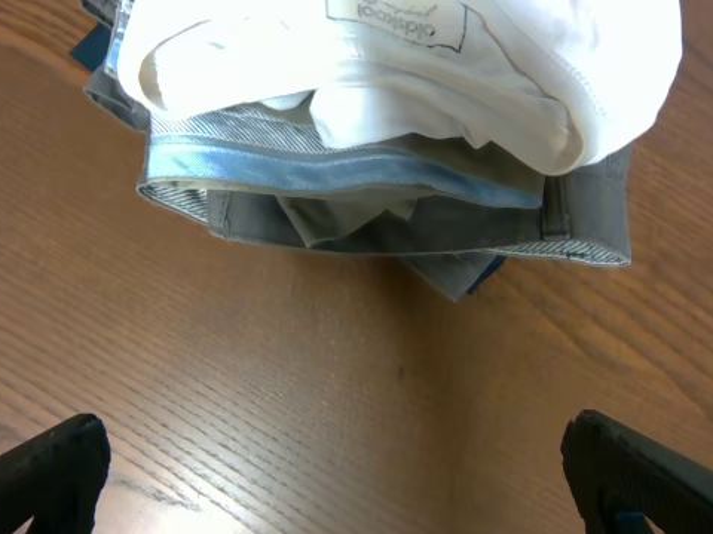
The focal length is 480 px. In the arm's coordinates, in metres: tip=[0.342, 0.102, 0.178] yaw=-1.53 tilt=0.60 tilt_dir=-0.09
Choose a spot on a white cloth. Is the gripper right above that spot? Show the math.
White cloth: at (536, 76)
Where the gripper would land: (306, 369)
Offset right in the image ≈ 0.088 m
Offset up in the image ≈ 0.125 m
Image right, in the arm's axes = (cos(yaw), sin(yaw)) = (cos(-1.53), sin(-1.53)) = (0.041, -0.999)
Image up, in the arm's axes = (-sin(yaw), cos(yaw)) = (0.999, 0.041)
Move = offset right × image right + offset up × image up = 0.088 × (0.041, -0.999) + 0.125 × (0.999, 0.041) = (0.128, -0.083) m
New position = tip + move = (0.342, 0.102) + (0.128, -0.083) = (0.470, 0.019) m
Distance to move = √(0.128² + (-0.083)²) = 0.153 m
Lined up (within 0.02 m)? 0.153 ≥ 0.02, so no
